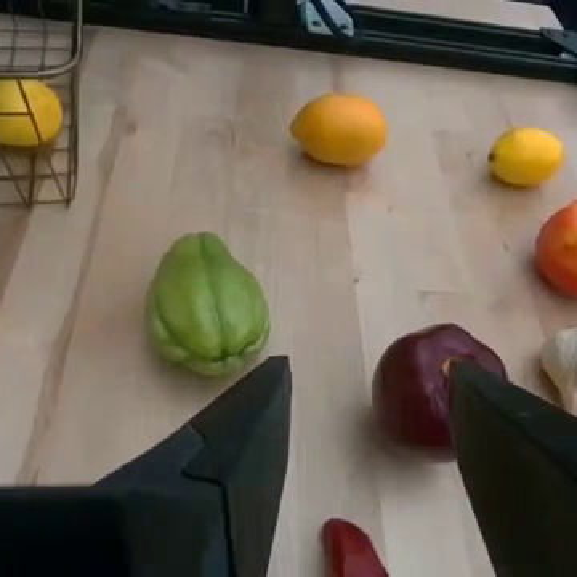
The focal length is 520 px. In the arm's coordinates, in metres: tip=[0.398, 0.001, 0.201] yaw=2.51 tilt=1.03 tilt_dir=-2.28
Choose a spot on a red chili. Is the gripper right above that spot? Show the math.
Red chili: at (353, 550)
Going straight down, the gripper lands at: (296, 569)
Gap right in the picture ~ 0.027 m
Gap up in the picture ~ 0.006 m
Picture right, in the arm's axes = (cos(yaw), sin(yaw)) = (cos(2.51), sin(2.51)) = (-0.807, 0.590)
Picture up, in the arm's axes = (-sin(yaw), cos(yaw)) = (-0.590, -0.807)
Move = gap right * picture right + gap up * picture up = 0.027 * (-0.807, 0.590) + 0.006 * (-0.590, -0.807) = (-0.025, 0.011) m
Target = tip + move = (0.398, 0.001) + (-0.025, 0.011) = (0.373, 0.012) m
Length of the move = sqrt((-0.025)**2 + 0.011**2) = 0.027 m
Lined up (within 0.02 m)? 0.027 >= 0.02, so no
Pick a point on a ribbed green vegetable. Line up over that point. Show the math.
Ribbed green vegetable: at (205, 302)
Going straight down, the gripper lands at: (296, 569)
Gap right in the picture ~ -0.061 m
Gap up in the picture ~ 0.122 m
Picture right, in the arm's axes = (cos(yaw), sin(yaw)) = (cos(2.51), sin(2.51)) = (-0.807, 0.590)
Picture up, in the arm's axes = (-sin(yaw), cos(yaw)) = (-0.590, -0.807)
Move = gap right * picture right + gap up * picture up = -0.061 * (-0.807, 0.590) + 0.122 * (-0.590, -0.807) = (-0.023, -0.134) m
Target = tip + move = (0.398, 0.001) + (-0.023, -0.134) = (0.375, -0.133) m
Length of the move = sqrt((-0.023)**2 + (-0.134)**2) = 0.136 m
Lined up before the move (within 0.02 m)? 0.136 >= 0.02, so no
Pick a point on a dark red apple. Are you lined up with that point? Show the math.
Dark red apple: at (425, 385)
Going straight down, the gripper lands at: (296, 569)
Gap right in the picture ~ 0.056 m
Gap up in the picture ~ 0.072 m
Picture right, in the arm's axes = (cos(yaw), sin(yaw)) = (cos(2.51), sin(2.51)) = (-0.807, 0.590)
Picture up, in the arm's axes = (-sin(yaw), cos(yaw)) = (-0.590, -0.807)
Move = gap right * picture right + gap up * picture up = 0.056 * (-0.807, 0.590) + 0.072 * (-0.590, -0.807) = (-0.088, -0.025) m
Target = tip + move = (0.398, 0.001) + (-0.088, -0.025) = (0.310, -0.024) m
Length of the move = sqrt((-0.088)**2 + (-0.025)**2) = 0.091 m
Lined up (within 0.02 m)? 0.091 >= 0.02, so no
